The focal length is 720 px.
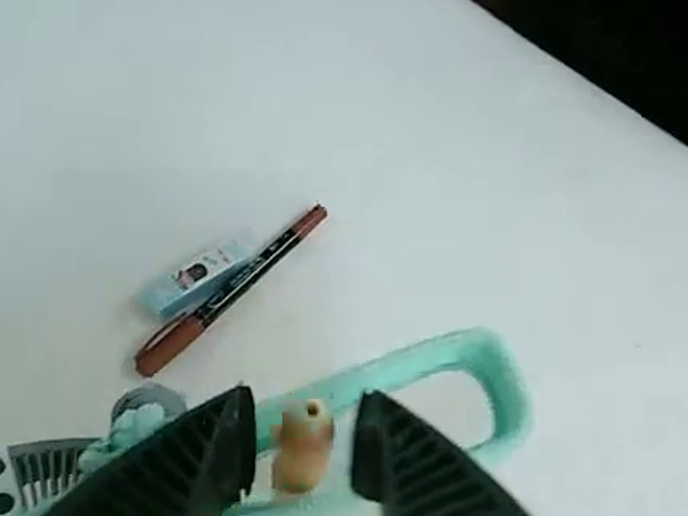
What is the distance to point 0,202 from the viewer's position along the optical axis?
0.41 meters

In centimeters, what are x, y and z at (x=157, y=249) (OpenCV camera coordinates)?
(-10.7, -0.5, 41.1)

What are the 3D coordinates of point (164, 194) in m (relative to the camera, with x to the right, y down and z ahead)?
(-0.107, -0.038, 0.428)

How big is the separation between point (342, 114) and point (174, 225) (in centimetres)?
13.1

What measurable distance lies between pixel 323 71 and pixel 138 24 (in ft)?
0.42

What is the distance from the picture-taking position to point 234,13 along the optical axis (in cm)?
50.1

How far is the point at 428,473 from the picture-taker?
0.11 meters

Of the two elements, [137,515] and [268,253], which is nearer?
[137,515]

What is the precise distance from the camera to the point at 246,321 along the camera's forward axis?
395mm

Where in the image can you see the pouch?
(411,377)

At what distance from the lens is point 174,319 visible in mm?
389

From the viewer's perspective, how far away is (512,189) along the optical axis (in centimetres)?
45.2

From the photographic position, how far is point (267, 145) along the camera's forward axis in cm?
45.2

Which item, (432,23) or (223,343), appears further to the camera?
(432,23)

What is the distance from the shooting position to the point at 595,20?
69.6 cm

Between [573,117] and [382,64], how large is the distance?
128mm

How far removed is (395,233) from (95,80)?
0.22m

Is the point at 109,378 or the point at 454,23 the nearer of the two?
the point at 109,378
